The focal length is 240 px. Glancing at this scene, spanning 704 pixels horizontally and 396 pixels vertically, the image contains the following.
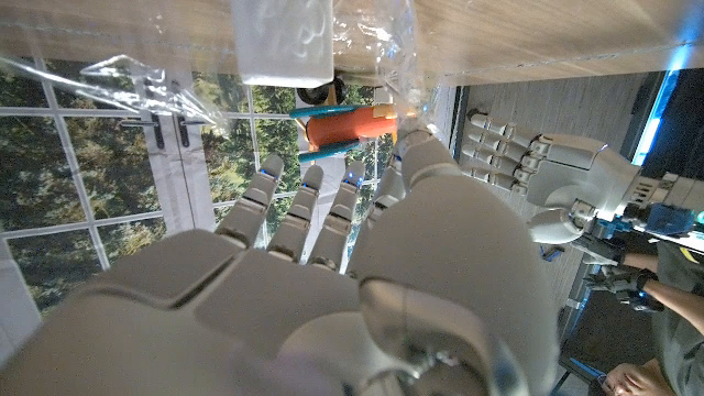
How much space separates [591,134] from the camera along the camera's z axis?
1370mm

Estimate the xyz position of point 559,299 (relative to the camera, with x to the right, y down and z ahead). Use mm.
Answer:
(1404, 596, 1691)

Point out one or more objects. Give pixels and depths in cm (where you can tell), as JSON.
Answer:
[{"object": "package", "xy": [284, 43], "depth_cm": 13.6}, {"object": "wrap", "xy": [374, 39]}]

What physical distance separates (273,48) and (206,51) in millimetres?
285

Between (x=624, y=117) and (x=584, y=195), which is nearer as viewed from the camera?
(x=584, y=195)

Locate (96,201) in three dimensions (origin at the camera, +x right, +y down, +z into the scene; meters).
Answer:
(-0.532, -0.009, 0.499)

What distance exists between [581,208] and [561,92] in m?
1.594

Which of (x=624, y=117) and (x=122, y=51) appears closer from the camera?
(x=122, y=51)

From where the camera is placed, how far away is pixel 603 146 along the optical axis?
11.15 inches

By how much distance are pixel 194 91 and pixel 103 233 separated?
13.32 inches

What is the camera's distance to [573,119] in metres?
1.417

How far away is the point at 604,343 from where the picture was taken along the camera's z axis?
1532mm

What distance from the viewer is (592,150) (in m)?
0.282

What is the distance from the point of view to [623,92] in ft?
4.114

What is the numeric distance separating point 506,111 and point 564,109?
32.5 centimetres

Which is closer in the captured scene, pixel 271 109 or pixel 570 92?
pixel 271 109

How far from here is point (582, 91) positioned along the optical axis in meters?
1.366

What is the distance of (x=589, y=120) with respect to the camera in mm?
1366
